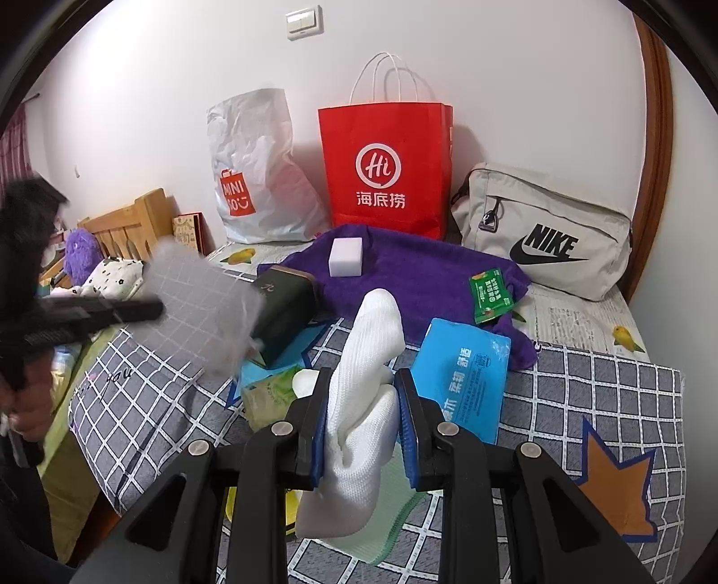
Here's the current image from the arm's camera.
Query: what depth is the grey Nike bag at x=548, y=229 at
Measure in centimetres. Round it.
Result: 37
Query: In terms of distance to the camera, which is greater: the green sachet at x=489, y=297 or the white sponge at x=346, y=256?
Result: white sponge
Query: I need the depth offset of the dark green tin at x=283, y=310 relative to the white glove at x=364, y=382, please. Measure in centimetres. Round it.
Result: 21
Query: how far away is pixel x=167, y=431 from the white glove at x=364, y=382
Measure in centimetres. Round it.
Result: 28
Query: checking depth order, pixel x=376, y=370 or the purple towel at x=418, y=274 nearer the camera?
Result: pixel x=376, y=370
Query: Please report the distance between the lens and the green wipes pack at x=269, y=395. Measure in centimetres. Round it.
Result: 25
